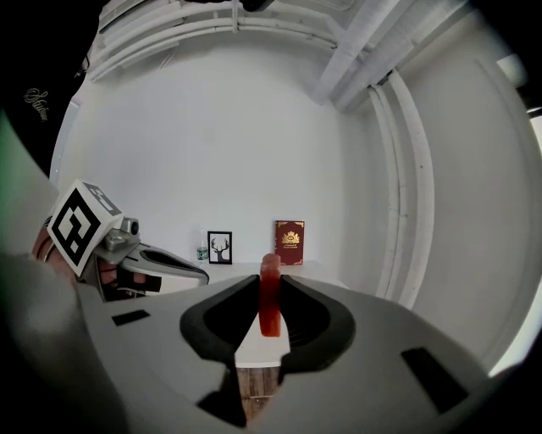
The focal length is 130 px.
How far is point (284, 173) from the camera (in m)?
0.776
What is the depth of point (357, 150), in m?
0.838
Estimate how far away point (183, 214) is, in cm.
69.8
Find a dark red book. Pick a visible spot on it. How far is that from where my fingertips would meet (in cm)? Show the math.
Where the fingertips would meet: pixel (264, 275), depth ≈ 10.7 cm
Dark red book: pixel (289, 232), depth ≈ 74.6 cm
Ahead = object depth − fingertip depth = 74.6 − 10.7 = 63.9 cm
Right of the fingertips ≈ 10.7 cm
Down from the fingertips ≈ 5.0 cm
Distance = √(ahead² + right² + down²) = √(63.9² + 10.7² + 5.0²) = 65.0 cm
